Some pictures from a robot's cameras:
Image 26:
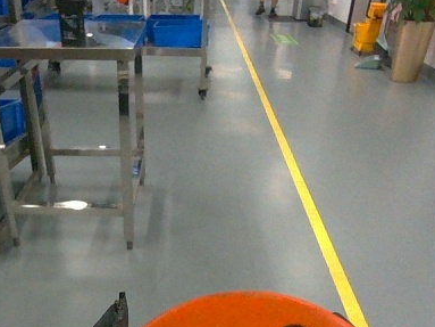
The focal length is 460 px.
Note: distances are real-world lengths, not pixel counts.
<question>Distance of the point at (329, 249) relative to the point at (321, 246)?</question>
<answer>Roughly 0.1 ft.</answer>
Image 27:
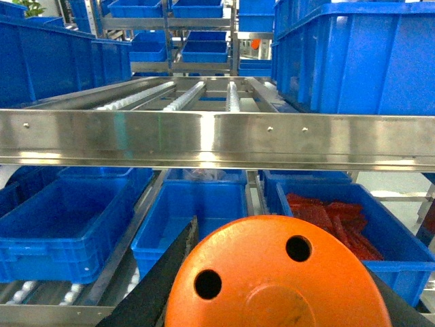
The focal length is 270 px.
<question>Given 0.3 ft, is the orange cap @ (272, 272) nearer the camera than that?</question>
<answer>Yes.</answer>
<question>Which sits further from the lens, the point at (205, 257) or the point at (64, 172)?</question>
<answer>The point at (64, 172).</answer>
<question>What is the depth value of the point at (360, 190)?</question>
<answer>Roughly 3.5 ft.</answer>
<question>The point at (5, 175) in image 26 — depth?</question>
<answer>Roughly 5.4 ft.</answer>
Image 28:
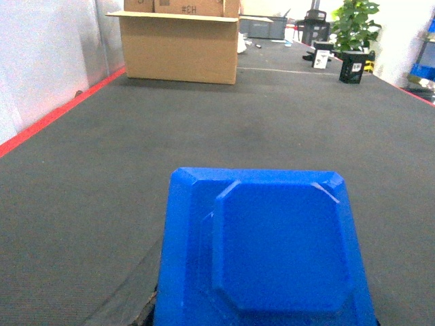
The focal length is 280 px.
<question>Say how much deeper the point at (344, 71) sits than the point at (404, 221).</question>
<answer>Roughly 2.8 ft.</answer>
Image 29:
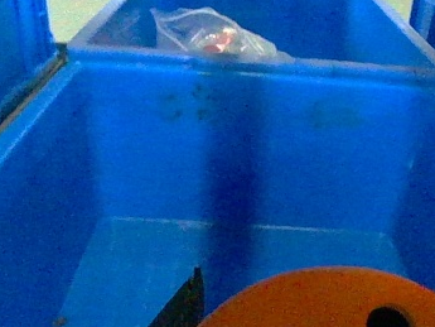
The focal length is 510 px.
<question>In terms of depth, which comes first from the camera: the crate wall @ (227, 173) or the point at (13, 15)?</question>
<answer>The crate wall @ (227, 173).</answer>
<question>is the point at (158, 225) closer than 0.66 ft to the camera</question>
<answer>No.</answer>
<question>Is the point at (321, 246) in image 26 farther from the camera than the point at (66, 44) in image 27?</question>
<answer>Yes.</answer>
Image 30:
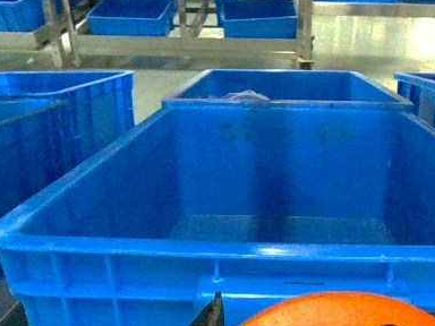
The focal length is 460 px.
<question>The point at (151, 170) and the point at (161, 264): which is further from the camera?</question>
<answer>The point at (151, 170).</answer>
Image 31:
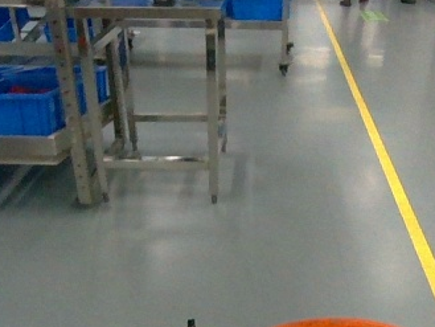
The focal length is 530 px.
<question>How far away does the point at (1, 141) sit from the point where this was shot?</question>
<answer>Roughly 6.6 ft.</answer>
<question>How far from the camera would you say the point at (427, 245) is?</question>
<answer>Roughly 6.4 ft.</answer>
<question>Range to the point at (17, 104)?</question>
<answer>Roughly 6.6 ft.</answer>
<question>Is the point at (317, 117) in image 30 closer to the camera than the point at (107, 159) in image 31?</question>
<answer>Yes.</answer>
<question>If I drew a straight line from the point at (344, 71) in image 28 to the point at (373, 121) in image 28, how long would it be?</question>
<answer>Roughly 1.8 ft.</answer>
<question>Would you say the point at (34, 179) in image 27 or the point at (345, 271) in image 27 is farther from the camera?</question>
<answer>The point at (34, 179) in image 27.</answer>
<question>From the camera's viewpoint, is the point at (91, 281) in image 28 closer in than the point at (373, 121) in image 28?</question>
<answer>Yes.</answer>
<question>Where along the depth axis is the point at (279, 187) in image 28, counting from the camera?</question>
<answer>Roughly 0.2 ft.</answer>
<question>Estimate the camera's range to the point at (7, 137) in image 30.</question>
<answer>Roughly 1.7 ft.</answer>
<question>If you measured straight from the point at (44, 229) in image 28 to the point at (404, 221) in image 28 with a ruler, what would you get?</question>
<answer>Roughly 1.8 ft.</answer>
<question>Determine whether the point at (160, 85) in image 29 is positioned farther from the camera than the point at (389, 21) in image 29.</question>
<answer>No.</answer>
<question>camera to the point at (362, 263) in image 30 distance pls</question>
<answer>Roughly 0.7 ft.</answer>
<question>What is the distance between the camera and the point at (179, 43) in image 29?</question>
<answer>Roughly 2.1 ft.</answer>
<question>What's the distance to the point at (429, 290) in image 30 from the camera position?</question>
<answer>Roughly 0.7 ft.</answer>
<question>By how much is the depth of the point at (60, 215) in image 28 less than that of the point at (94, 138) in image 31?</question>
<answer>5.9 ft.</answer>
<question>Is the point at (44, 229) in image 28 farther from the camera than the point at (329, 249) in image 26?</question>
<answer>No.</answer>
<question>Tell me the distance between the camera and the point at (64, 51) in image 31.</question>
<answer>Roughly 6.5 ft.</answer>
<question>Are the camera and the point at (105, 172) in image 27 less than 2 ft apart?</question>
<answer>No.</answer>
